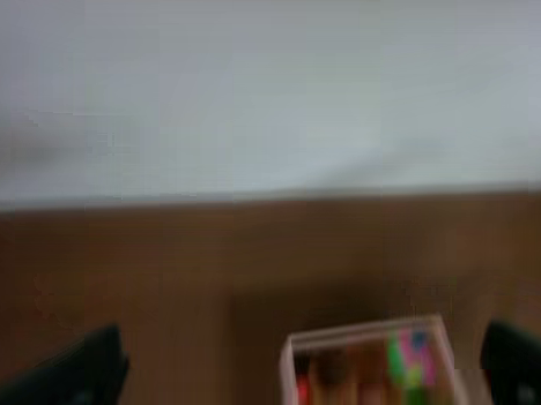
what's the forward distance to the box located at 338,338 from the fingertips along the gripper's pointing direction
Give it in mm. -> 252mm
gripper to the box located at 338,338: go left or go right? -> Right
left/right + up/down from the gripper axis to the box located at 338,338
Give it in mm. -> 32mm to the right and 253mm down
